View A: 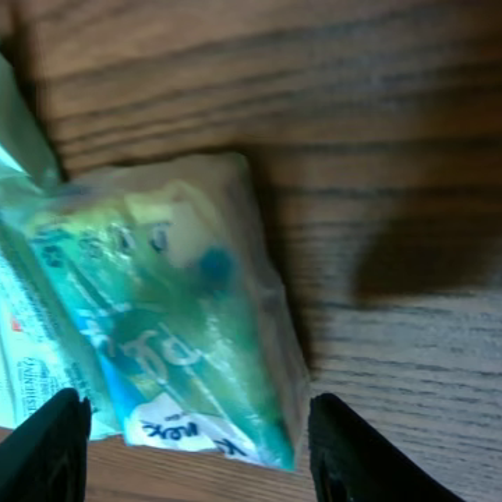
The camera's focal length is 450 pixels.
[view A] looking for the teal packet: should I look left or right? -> left
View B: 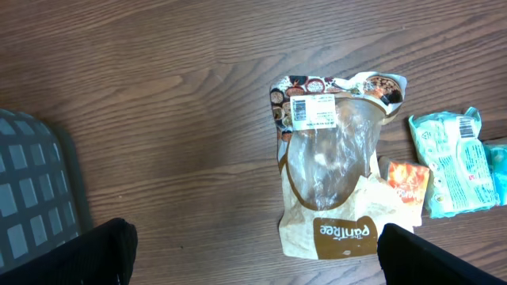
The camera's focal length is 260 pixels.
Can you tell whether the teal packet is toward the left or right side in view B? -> right
